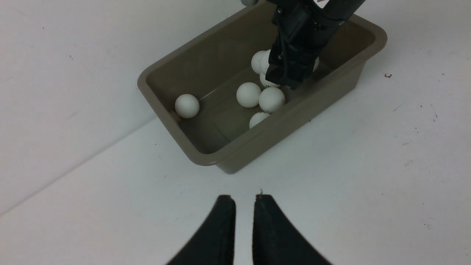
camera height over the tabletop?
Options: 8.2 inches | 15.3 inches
15.3 inches
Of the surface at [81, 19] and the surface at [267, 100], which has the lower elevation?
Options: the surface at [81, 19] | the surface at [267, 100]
the surface at [267, 100]
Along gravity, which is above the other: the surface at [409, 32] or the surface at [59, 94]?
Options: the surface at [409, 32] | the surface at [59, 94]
the surface at [59, 94]
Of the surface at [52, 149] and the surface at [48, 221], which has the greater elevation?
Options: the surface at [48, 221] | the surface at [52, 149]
the surface at [52, 149]
